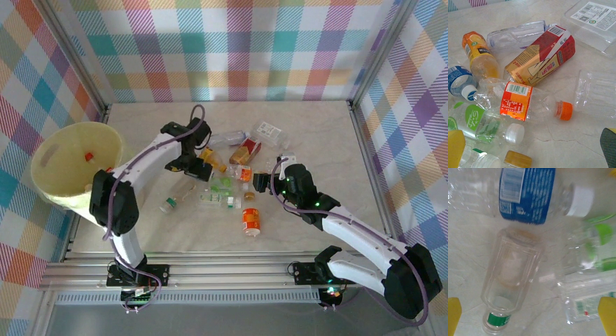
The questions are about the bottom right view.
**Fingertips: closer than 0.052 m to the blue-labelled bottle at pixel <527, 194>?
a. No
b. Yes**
a.

